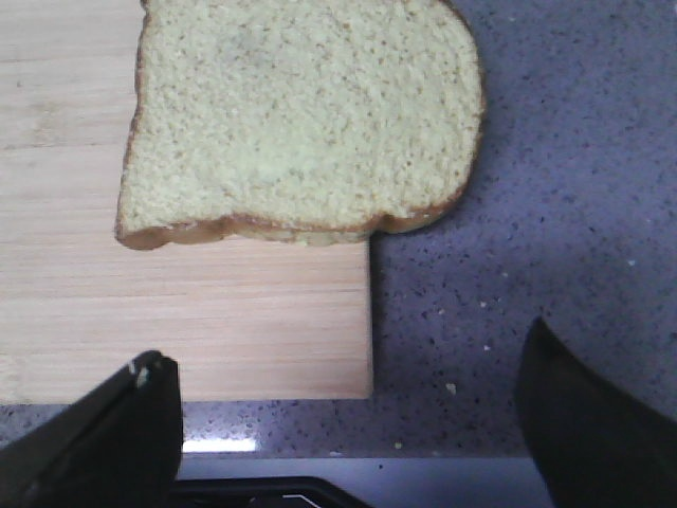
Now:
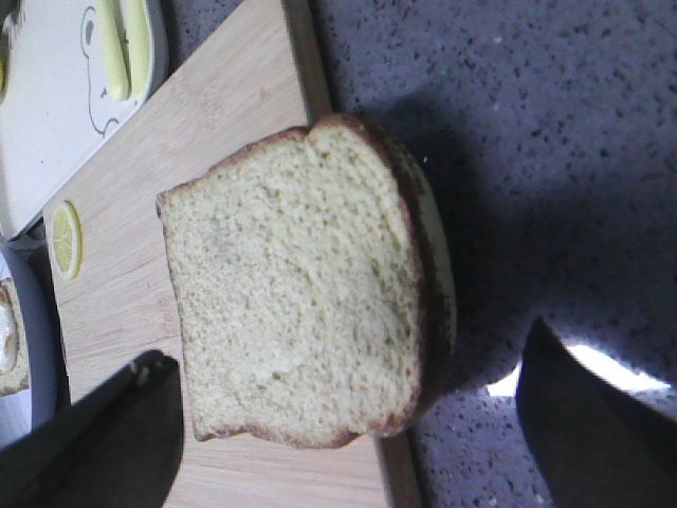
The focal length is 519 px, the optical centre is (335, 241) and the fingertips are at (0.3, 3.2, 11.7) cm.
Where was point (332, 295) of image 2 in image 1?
[394, 111]
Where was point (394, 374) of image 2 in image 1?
[443, 174]
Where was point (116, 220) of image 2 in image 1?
out of view
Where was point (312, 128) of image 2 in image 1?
out of view
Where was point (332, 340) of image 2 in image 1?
[384, 144]
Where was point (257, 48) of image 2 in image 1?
out of view
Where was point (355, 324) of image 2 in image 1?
[413, 135]
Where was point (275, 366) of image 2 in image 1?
[297, 163]
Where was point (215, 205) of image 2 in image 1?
[252, 15]
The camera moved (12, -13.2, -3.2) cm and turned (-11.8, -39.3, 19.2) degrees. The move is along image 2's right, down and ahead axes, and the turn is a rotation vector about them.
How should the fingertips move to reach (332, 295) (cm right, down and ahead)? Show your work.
In image 1: (394, 111)
Lens distortion: small
With the camera's turn undone = (394, 111) rotated by (11.8, 39.3, -19.2) degrees = (784, -191)
Parallax in y = -191 − 295 = -486 px
Pixels from centre = -191 − 241 = -432 px
Depth = (focal length × move down − pixels from centre × move ahead) / parallax = (519 × (-13.2) − (-432) × (-3.2)) / (-486) = (-6850.8 − 1382.4) / (-486) = -8233.2 / (-486) = 16.9 cm
Right of the camera = (x − centre x) × depth / focal length = (332 − 335) × 16.9 / 519 = -0.1 cm
Down from the camera = (y − centre y) × depth / focal length = (295 − 241) × 16.9 / 519 = 1.8 cm
From the fingertips = (right, down, depth) − fingertips = (-0.1, 1.8, 16.9) − (0.3, 3.2, 11.7) = (-0.4, -1.4, 5.2) cm
Between the fingers? no
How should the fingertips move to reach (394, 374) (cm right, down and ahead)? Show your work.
In image 1: (443, 174)
Lens distortion: small
With the camera's turn undone = (443, 174) rotated by (11.8, 39.3, -19.2) degrees = (918, -151)
Parallax in y = -151 − 374 = -525 px
Pixels from centre = -151 − 241 = -392 px
Depth = (focal length × move down − pixels from centre × move ahead) / parallax = (519 × (-13.2) − (-392) × (-3.2)) / (-525) = (-6850.8 − 1254.4) / (-525) = -8105.2 / (-525) = 15.4 cm
Right of the camera = (x − centre x) × depth / focal length = (394 − 335) × 15.4 / 519 = 1.8 cm
Down from the camera = (y − centre y) × depth / focal length = (374 − 241) × 15.4 / 519 = 3.9 cm
From the fingertips = (right, down, depth) − fingertips = (1.8, 3.9, 15.4) − (0.3, 3.2, 11.7) = (1.5, 0.7, 3.7) cm
Between the fingers? no
